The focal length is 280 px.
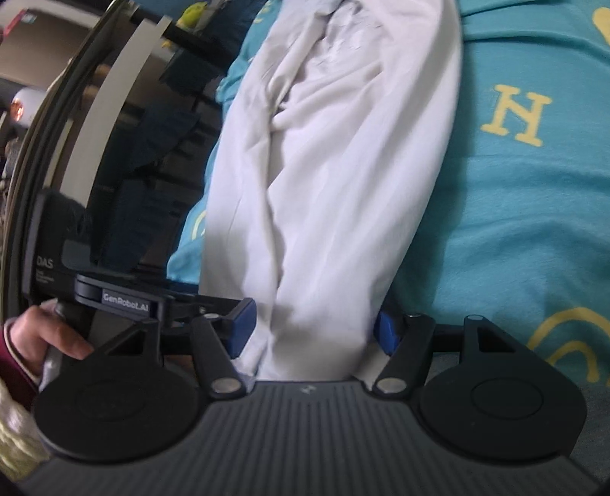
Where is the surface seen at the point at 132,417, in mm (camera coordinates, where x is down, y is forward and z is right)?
(37, 40, -36)

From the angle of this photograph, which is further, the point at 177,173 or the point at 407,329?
the point at 177,173

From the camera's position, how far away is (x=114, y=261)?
100.2 cm

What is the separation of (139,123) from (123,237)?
51.3 cm

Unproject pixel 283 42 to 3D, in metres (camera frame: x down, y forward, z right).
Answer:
(-0.241, 0.290, -0.033)

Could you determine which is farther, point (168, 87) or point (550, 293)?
point (168, 87)

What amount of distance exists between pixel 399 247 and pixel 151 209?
120.4cm

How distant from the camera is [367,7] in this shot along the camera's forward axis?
0.205 metres

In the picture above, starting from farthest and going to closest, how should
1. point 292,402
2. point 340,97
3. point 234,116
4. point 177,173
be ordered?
point 177,173
point 234,116
point 340,97
point 292,402

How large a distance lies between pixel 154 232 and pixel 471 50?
48.96 inches

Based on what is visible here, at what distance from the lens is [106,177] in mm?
959

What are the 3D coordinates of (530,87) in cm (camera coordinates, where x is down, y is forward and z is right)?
(-10.2, 12.8, 15.1)

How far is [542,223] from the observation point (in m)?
0.112

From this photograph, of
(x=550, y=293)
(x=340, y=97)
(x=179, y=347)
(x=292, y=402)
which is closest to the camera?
(x=292, y=402)

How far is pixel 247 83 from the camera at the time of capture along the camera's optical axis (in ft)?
0.958

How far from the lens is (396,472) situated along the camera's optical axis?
0.033 meters

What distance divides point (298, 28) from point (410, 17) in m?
0.168

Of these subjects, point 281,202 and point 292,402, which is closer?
point 292,402

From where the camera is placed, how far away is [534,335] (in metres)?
0.106

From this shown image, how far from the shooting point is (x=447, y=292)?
0.478 ft

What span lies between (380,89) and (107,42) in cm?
92.3

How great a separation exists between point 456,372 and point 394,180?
0.104 m

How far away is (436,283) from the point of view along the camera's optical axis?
0.151 meters
